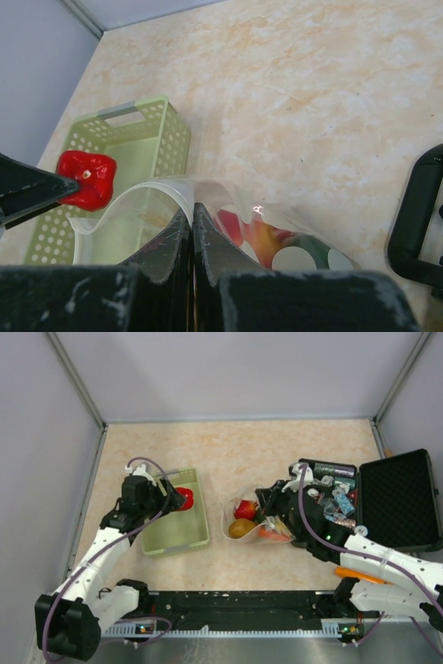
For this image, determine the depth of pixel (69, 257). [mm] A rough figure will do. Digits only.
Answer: 468
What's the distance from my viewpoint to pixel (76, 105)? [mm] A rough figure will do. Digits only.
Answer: 682
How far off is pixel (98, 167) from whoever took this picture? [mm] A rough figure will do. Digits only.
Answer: 332
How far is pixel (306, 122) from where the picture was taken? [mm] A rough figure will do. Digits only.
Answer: 404
